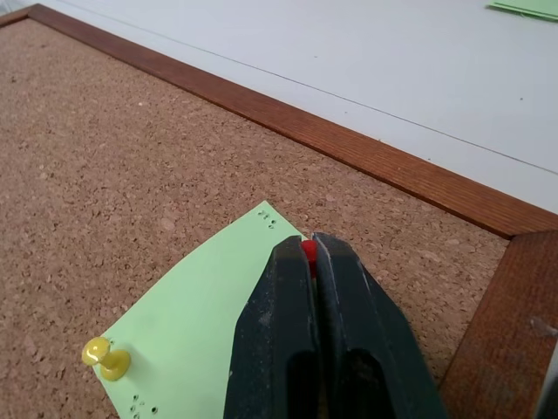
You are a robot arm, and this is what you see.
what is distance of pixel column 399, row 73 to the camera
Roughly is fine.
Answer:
I'd estimate 21 cm.
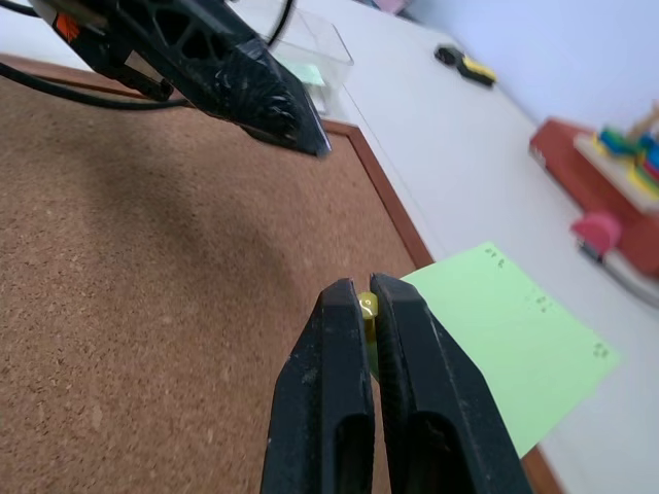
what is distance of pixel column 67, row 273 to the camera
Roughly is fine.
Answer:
I'd estimate 17 cm.
